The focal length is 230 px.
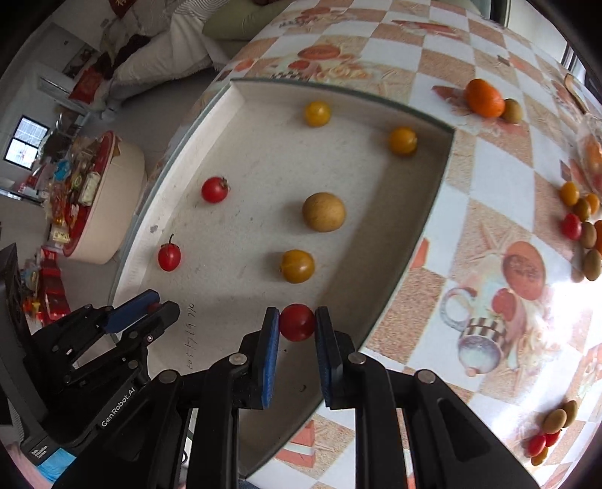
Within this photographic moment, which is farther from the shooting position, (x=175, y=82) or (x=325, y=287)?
(x=175, y=82)

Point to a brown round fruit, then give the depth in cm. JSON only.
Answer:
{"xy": [324, 211], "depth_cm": 13.4}

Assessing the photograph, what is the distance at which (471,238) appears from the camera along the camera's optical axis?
0.413ft

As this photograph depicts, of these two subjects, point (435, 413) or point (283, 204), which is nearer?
point (435, 413)

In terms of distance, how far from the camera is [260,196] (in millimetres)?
176

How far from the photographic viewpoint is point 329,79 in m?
0.181

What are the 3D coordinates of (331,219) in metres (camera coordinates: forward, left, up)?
(0.134, -0.021, 0.022)

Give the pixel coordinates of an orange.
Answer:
[484,98]

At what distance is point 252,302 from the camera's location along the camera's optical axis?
0.532 feet

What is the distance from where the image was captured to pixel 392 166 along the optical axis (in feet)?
0.485

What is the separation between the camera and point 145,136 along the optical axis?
1206 millimetres

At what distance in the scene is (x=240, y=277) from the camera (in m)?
0.168

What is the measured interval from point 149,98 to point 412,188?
7.261ft

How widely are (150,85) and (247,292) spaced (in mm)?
2082

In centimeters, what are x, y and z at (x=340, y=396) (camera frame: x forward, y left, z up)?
(6.4, -1.5, -4.5)

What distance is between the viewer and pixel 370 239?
14.5 cm

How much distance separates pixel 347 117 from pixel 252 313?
172mm

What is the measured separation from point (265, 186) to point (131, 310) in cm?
15.2

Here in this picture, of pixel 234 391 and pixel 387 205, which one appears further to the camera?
pixel 387 205
